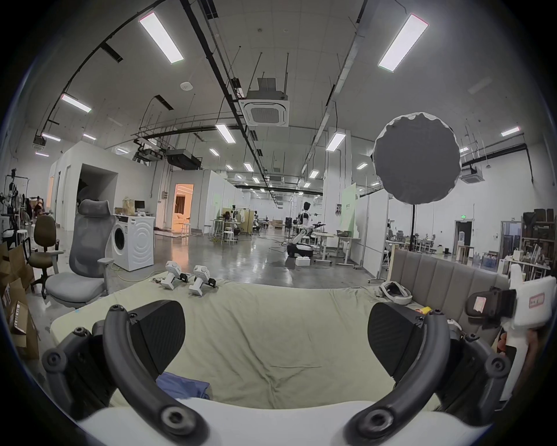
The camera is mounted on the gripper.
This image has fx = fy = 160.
> how far is the point at (x=360, y=107) from the point at (x=181, y=257) in real life
[m]
7.02 m.
> is the camera less than 2 m away from the point at (x=364, y=318)
True or false?
True.
> Find the depth of the point at (x=296, y=189). [m]
7.83 m.
> What is the distance between the camera and the point at (x=360, y=107)? [m]
4.31 m.
> Where along the depth axis is the point at (x=355, y=178), counting from the camera? [m]
6.77 m.
> Of the point at (x=316, y=124) and the point at (x=181, y=257), which lies nearer to the camera?
The point at (x=181, y=257).
